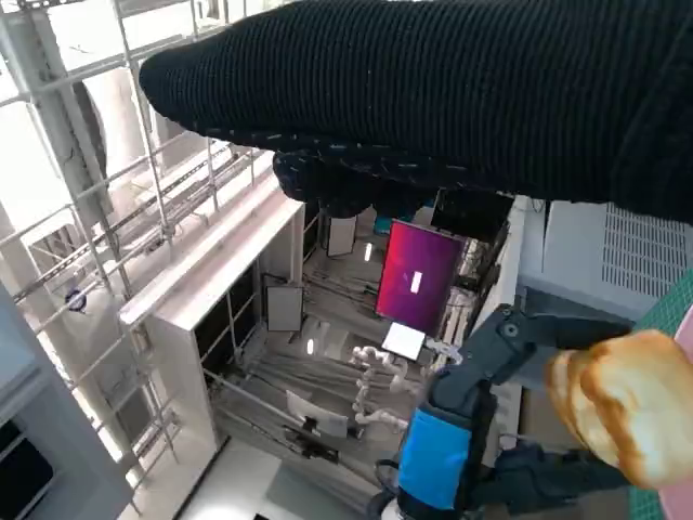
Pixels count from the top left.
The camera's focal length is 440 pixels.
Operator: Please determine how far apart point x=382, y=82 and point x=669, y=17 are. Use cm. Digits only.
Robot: 5.6
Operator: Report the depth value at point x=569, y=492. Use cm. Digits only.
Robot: 23.1
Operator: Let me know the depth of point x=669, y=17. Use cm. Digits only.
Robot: 8.1
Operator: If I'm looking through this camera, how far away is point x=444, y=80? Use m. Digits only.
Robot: 0.099
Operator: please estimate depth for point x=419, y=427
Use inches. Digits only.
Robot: 9.6
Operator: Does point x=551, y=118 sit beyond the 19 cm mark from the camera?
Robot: no
